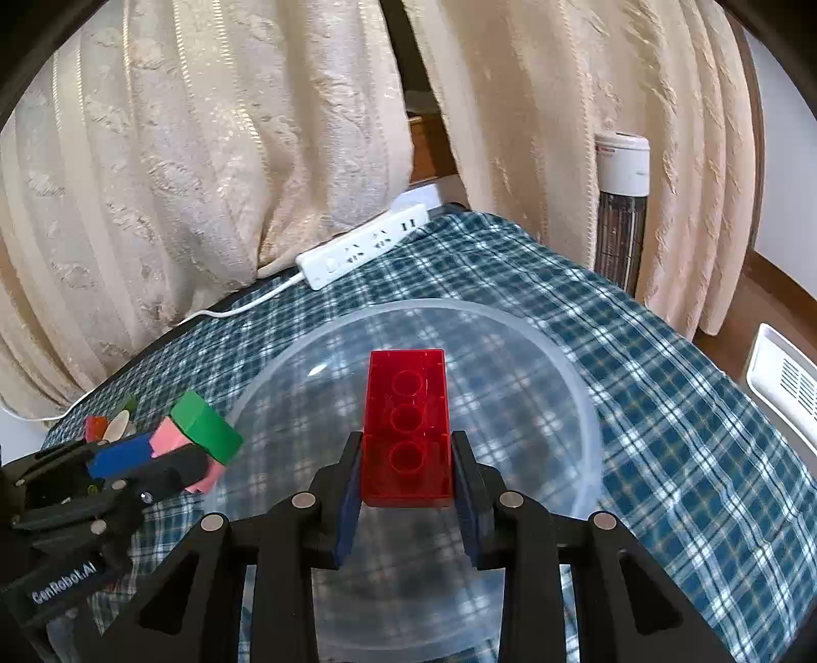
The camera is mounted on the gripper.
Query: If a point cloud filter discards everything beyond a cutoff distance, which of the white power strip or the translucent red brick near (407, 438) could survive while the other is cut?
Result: the translucent red brick
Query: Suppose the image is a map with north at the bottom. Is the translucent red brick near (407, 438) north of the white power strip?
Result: yes
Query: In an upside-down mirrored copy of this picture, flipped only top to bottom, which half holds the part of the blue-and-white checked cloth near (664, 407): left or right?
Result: right
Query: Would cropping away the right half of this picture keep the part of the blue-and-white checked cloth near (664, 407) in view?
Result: no
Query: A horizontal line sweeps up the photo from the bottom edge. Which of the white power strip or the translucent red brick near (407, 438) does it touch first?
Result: the translucent red brick
